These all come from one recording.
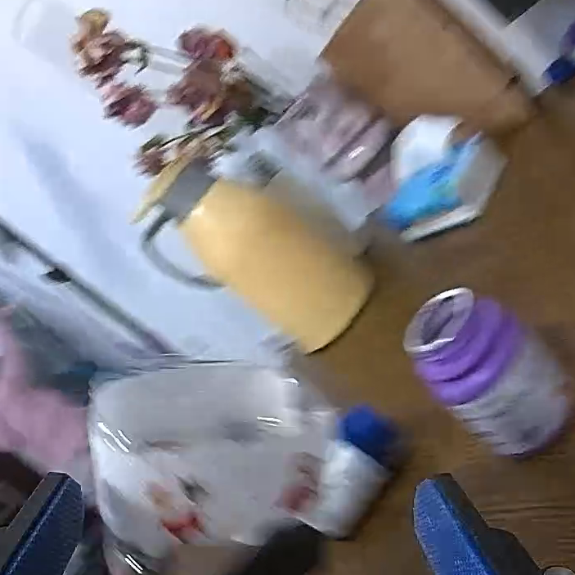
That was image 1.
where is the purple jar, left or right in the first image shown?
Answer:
right
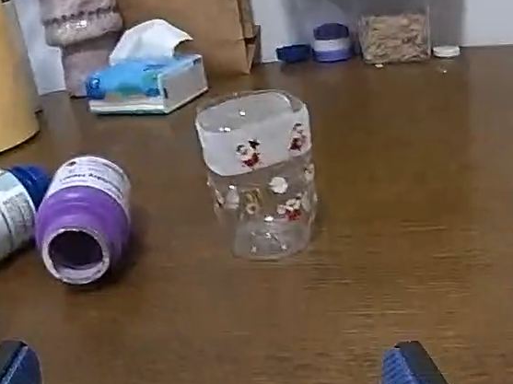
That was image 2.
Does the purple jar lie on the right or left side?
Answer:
left
